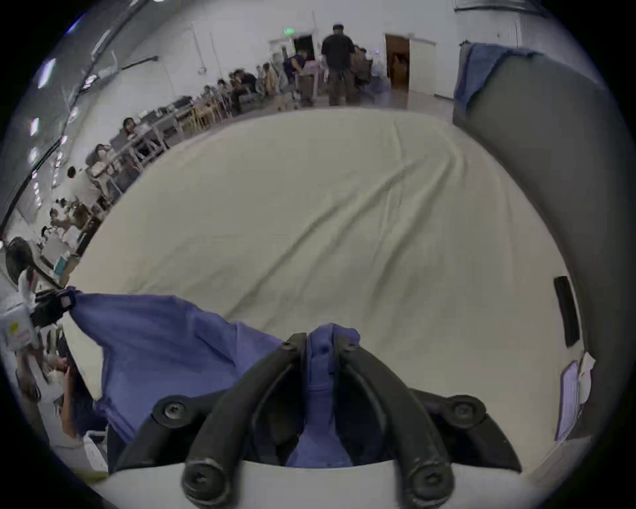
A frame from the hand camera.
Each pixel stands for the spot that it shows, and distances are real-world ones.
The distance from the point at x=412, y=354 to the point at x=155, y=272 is 51.0cm.
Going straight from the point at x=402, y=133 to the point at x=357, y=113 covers 34.3cm.
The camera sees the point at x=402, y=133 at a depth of 55.7cm.
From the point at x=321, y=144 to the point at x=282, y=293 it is 49.0cm.
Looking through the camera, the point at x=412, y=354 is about 19.5cm away.
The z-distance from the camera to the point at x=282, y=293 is 26.6cm.
